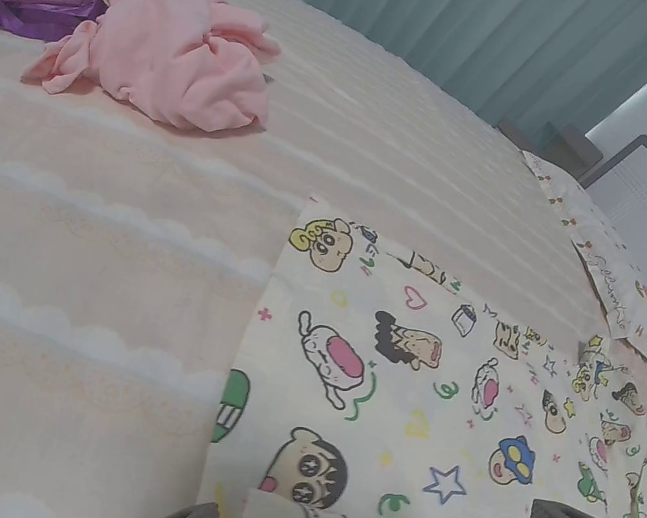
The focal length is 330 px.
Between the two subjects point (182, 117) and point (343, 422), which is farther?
point (182, 117)

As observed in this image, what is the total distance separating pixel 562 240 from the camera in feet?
2.25

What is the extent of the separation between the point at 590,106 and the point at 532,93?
0.32 metres

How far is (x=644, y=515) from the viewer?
0.694 ft

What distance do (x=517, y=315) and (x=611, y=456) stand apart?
22.6cm

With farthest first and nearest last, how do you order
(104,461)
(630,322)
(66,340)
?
(630,322) > (66,340) > (104,461)

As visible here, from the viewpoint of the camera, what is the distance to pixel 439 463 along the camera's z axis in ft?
0.55

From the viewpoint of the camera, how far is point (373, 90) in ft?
1.93

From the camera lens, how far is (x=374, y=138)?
1.411 ft

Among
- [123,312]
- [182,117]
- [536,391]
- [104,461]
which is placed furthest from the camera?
[536,391]

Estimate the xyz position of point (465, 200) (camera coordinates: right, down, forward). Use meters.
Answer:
(0.200, -0.091, 0.460)

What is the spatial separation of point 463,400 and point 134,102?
1.089ft

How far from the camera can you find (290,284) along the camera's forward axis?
0.20 m

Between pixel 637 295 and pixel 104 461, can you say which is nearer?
pixel 104 461

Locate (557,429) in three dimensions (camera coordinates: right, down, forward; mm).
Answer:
(223, 153, 238)

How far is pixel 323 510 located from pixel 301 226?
179 mm

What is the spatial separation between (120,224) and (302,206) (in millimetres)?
129

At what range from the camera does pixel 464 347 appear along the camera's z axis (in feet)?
0.81

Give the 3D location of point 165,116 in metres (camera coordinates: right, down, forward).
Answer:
(-0.114, -0.106, 0.234)

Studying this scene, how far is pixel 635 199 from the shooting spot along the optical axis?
93.5cm

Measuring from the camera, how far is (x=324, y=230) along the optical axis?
24.7cm

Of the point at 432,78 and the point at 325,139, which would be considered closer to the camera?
the point at 325,139

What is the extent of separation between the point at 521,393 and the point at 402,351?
0.454 ft
